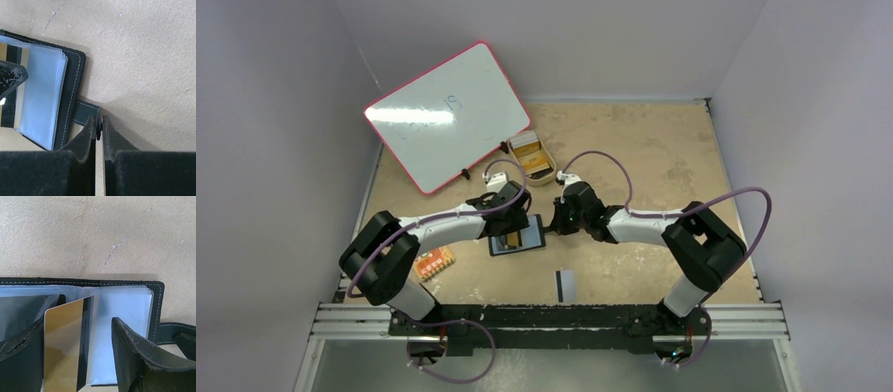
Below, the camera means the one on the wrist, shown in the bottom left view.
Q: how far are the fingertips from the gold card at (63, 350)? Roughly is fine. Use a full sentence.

Measured at the fingertips, my distance to the gold card at (63, 350) is 3 centimeters.

